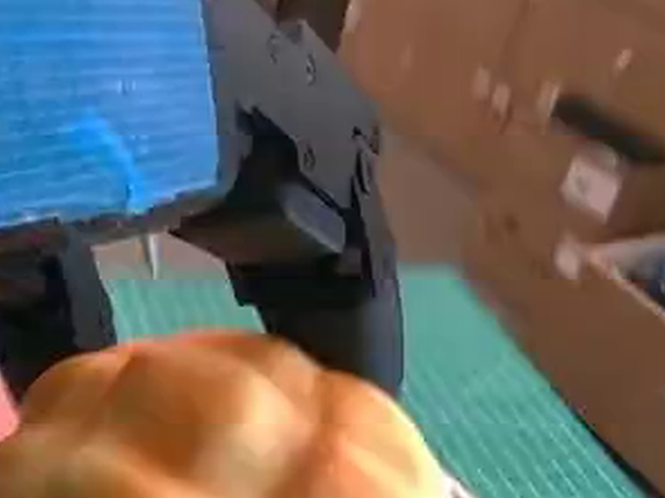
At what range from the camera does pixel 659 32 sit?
1.861 meters

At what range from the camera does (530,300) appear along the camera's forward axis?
1.716m

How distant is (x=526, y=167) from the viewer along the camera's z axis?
1.916m

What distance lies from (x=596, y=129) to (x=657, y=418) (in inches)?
23.81

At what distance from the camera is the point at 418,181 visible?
220.3 cm

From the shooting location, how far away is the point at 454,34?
7.588 ft

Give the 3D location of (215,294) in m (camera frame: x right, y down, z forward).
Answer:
(-0.062, 0.024, 0.460)

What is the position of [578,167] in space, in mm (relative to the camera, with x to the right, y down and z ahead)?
(467, -150, 1807)

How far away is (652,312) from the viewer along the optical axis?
1.489 meters

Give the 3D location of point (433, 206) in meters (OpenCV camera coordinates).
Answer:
(0.225, -0.093, 2.093)

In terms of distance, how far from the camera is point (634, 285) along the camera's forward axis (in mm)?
1554

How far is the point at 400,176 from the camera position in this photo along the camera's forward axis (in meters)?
2.209

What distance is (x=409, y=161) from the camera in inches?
90.80
